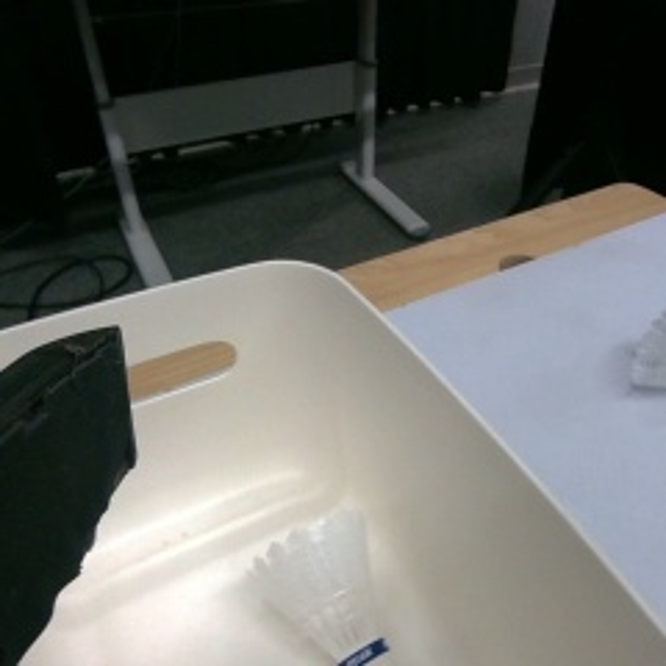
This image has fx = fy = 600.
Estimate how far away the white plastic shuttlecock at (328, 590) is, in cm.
30.3
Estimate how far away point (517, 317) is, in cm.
49.7
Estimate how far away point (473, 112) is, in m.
2.583
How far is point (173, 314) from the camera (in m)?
0.281
